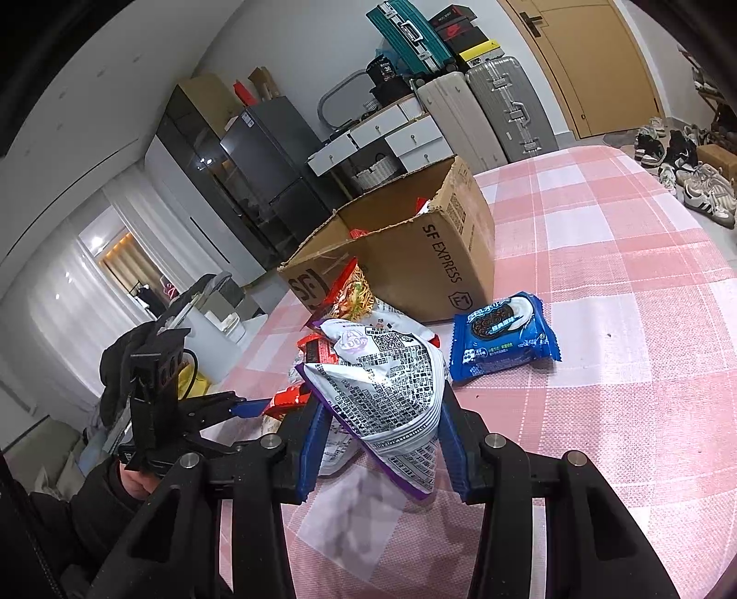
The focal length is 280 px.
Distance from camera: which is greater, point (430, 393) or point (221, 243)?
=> point (221, 243)
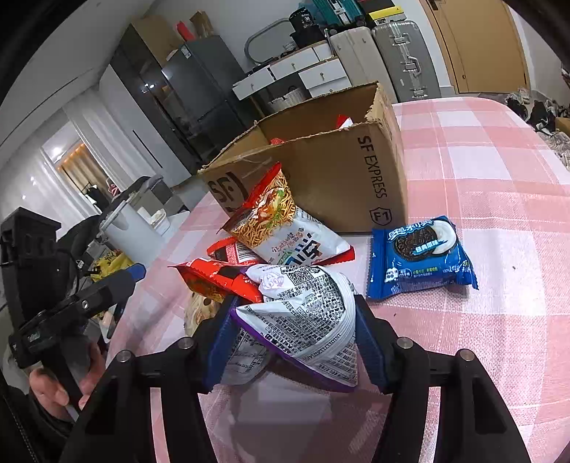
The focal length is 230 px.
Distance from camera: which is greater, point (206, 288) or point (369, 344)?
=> point (206, 288)
